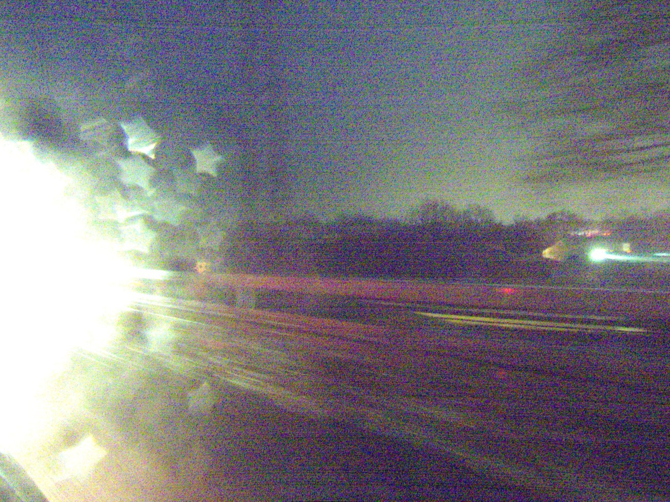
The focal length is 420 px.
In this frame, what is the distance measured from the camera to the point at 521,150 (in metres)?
8.02

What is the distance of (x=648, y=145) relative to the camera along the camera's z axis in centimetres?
665

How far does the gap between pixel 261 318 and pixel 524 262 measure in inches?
2788

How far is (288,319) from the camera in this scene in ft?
48.4

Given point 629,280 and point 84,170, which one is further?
point 84,170

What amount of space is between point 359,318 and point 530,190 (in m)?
8.20

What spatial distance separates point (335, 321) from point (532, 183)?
8.68 meters

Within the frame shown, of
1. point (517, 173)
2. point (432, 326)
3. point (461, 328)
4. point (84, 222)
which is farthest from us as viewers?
point (84, 222)

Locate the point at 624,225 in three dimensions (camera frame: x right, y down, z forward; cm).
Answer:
(457, -39, 664)

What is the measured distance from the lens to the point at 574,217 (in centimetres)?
907

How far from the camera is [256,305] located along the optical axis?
17.4 meters

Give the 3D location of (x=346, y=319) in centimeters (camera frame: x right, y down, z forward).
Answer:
(41, 247, 1545)

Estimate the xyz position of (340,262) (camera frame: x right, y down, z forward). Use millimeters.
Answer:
(935, 2010, 74835)

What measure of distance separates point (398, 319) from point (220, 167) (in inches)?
579

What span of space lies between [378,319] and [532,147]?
961cm

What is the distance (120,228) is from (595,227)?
116 ft

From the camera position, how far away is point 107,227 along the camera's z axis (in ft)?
108

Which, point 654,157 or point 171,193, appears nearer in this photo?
point 171,193

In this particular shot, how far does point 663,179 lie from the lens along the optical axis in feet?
28.8

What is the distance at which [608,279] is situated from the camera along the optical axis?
2.96 metres

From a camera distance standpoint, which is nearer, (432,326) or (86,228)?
(432,326)

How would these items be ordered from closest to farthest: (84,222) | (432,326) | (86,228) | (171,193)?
(171,193) < (432,326) < (84,222) < (86,228)

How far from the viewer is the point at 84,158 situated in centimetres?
3108
